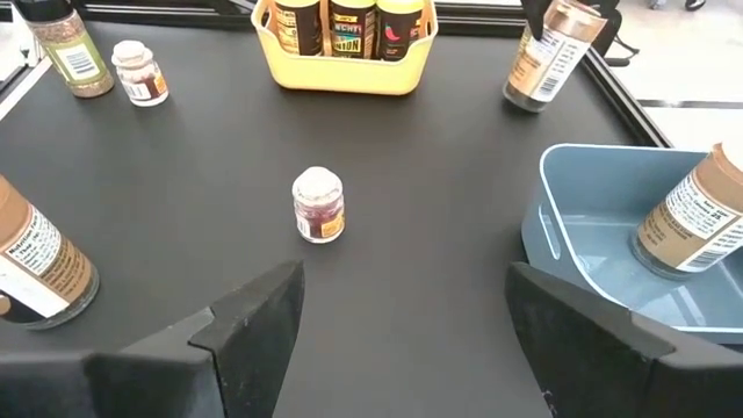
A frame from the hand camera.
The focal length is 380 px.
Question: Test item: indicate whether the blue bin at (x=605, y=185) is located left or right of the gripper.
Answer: Right.

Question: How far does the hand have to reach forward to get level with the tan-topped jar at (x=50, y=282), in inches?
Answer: 4.3 in.

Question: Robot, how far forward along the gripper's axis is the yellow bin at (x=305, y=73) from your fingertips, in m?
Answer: 0.362 m.

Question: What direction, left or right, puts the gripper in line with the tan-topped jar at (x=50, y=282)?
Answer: Left.

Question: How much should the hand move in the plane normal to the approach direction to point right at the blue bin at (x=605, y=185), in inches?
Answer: Right: 7.6 in, down: 1.5 in.

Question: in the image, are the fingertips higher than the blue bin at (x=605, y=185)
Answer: No.

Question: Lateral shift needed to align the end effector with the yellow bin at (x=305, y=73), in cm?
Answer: Left: 8.9 cm.

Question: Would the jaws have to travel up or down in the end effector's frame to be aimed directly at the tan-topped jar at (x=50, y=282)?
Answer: Down.

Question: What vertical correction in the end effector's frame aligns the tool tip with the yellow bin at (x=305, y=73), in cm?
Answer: Up: 5.1 cm.

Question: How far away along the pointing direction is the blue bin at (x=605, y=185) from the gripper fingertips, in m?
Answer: 0.218 m.

